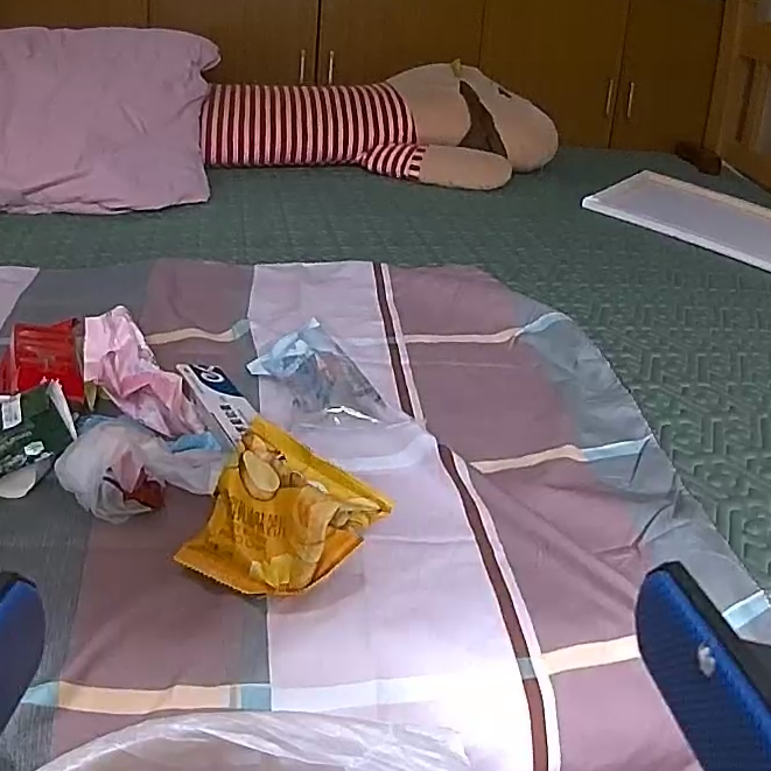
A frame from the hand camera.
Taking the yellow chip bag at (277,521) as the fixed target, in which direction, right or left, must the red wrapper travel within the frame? Right.
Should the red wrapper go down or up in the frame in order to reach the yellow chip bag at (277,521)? Down.
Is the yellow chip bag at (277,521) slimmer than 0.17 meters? Yes.
